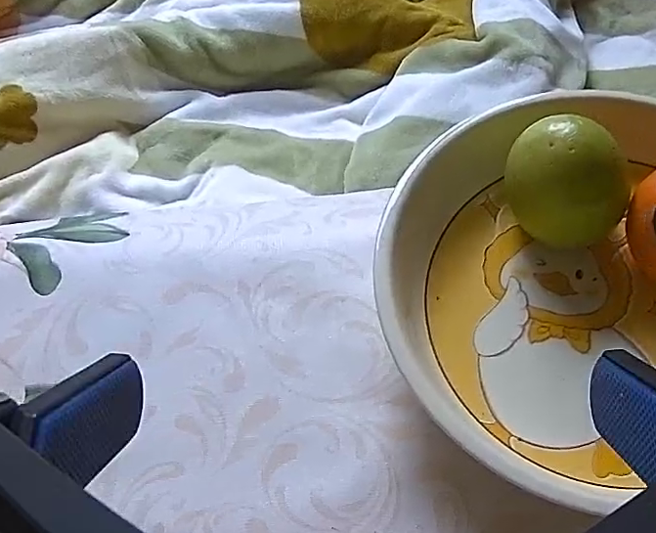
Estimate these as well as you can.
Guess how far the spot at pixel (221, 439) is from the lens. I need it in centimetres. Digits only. 26.1
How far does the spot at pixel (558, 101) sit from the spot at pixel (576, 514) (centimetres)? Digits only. 17.7
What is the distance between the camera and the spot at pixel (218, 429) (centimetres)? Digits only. 26.3
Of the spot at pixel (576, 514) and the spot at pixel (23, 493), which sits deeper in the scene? spot at pixel (576, 514)
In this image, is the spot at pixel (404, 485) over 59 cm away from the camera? No.
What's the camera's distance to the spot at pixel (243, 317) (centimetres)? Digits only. 29.3
